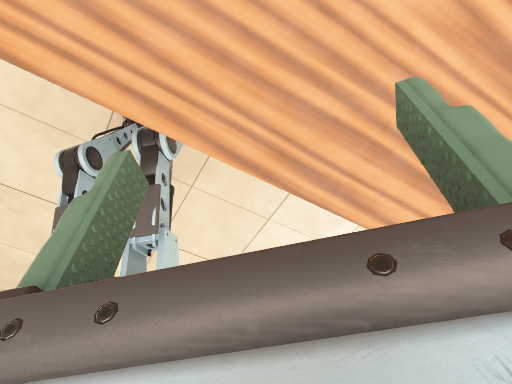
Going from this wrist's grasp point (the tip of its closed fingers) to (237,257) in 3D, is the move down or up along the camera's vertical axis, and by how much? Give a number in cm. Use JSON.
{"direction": "down", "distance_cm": 3.6}

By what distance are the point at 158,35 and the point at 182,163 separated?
1.12m

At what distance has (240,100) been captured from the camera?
0.44m

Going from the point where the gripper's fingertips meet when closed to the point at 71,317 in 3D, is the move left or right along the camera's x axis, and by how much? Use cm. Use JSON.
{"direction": "left", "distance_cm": 3.7}

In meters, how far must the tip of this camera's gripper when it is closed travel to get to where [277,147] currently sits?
0.34

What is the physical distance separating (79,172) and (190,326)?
37.75 inches

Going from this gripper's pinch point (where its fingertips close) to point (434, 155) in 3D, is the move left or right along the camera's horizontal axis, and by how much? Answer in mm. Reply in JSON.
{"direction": "right", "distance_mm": 53}

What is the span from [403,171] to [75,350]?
514 millimetres

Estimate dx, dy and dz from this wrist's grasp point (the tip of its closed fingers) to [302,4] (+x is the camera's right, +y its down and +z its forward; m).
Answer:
(0.047, -0.176, 0.227)

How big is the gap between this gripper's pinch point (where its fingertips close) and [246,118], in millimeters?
317

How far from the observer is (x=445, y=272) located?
5.4 cm

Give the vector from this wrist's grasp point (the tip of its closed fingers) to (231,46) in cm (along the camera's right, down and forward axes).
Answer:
(-3.0, -14.2, 25.3)

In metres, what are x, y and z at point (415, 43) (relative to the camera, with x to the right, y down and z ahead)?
(0.181, -0.168, 0.403)

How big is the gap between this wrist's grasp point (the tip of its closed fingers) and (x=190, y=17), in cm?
29.6

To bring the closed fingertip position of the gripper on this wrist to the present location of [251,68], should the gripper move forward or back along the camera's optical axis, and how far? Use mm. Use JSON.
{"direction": "forward", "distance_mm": 269}

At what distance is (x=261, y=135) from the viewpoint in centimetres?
47.4

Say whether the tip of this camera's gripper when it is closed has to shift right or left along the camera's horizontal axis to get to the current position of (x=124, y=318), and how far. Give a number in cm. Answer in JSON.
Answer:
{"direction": "left", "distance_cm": 2.6}

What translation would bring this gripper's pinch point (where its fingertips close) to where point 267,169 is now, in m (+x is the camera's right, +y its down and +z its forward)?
(0.014, -0.009, 0.357)

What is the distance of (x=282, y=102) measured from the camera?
446 millimetres

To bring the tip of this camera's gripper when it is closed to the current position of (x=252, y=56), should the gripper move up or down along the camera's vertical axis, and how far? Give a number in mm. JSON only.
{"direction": "up", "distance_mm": 133}
